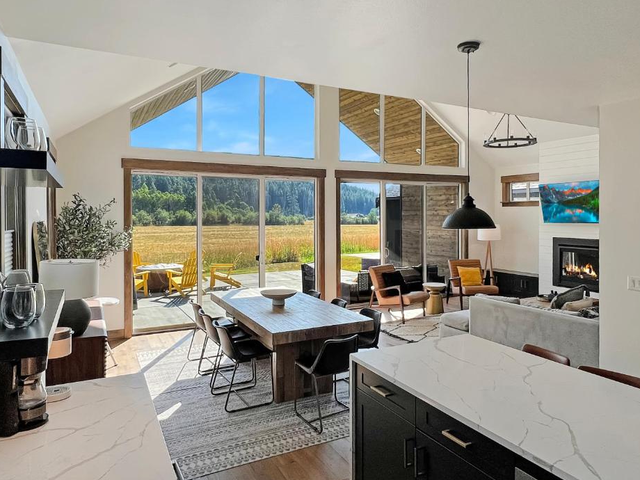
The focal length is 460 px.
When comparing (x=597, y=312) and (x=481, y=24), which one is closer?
(x=481, y=24)

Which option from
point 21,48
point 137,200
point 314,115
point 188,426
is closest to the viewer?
point 21,48

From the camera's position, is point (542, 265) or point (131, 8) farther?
point (542, 265)

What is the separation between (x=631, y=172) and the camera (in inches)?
134

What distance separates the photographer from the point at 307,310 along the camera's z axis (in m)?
4.44

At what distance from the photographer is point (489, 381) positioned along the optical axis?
207 centimetres

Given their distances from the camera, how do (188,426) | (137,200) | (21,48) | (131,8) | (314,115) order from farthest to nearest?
(314,115), (137,200), (188,426), (21,48), (131,8)

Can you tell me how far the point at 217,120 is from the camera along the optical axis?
686cm

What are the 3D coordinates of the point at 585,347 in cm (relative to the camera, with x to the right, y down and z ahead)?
(222, 90, 379)

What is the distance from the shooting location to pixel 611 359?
357 centimetres

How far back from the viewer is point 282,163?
7184 mm

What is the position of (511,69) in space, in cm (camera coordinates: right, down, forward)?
(118, -105, 279)

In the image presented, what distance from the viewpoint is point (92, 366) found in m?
3.59

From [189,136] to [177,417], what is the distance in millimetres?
4242

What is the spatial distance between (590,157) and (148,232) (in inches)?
266

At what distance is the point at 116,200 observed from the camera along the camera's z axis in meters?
6.17

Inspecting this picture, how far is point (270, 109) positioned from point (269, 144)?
577mm

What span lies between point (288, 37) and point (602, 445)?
2.16m

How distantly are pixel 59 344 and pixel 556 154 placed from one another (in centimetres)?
768

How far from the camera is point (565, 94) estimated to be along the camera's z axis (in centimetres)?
336

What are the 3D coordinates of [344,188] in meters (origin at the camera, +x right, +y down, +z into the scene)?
(0.42, -0.88, 7.88)

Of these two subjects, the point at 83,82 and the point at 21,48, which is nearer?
the point at 21,48

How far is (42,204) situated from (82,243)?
4.23 ft
